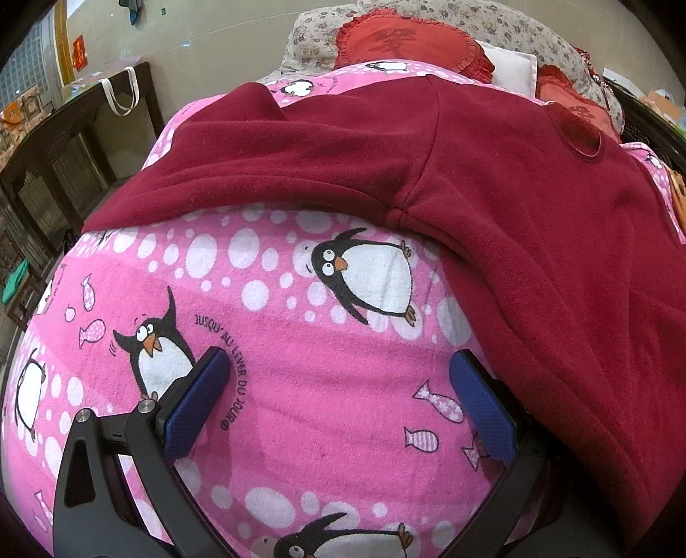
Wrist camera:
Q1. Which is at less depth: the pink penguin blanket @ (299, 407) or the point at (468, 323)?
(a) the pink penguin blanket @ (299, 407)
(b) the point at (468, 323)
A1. (a)

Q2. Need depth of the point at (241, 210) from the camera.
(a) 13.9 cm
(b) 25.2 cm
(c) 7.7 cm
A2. (a)

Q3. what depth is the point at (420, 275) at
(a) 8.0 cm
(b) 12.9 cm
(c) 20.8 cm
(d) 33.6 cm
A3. (b)

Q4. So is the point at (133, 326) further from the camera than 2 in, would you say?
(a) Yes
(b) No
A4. (a)

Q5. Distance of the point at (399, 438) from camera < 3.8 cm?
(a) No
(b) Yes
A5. (a)

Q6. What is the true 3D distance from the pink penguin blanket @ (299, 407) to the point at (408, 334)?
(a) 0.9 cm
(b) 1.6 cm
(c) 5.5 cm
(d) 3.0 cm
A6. (c)

